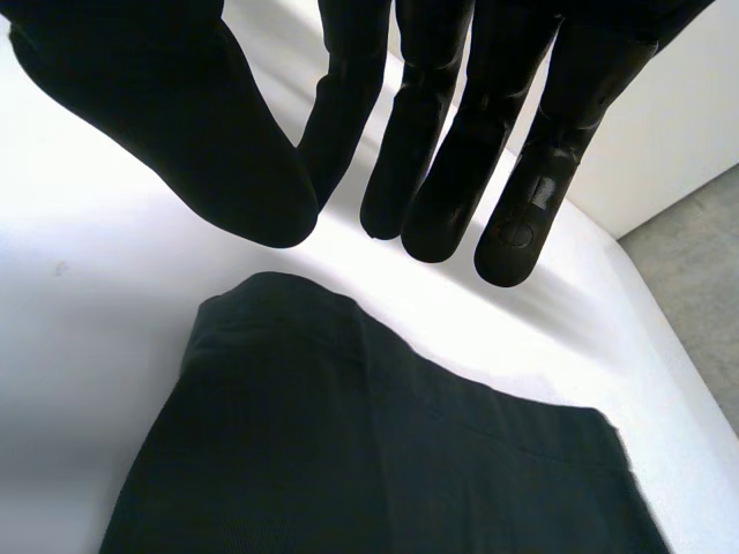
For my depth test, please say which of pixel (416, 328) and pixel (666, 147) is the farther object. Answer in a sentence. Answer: It's pixel (666, 147).
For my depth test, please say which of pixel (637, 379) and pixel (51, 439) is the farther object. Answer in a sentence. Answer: It's pixel (637, 379).
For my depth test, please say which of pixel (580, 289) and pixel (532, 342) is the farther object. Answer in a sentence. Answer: It's pixel (580, 289).
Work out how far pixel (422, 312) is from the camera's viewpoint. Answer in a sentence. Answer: It's 29.1 cm away.
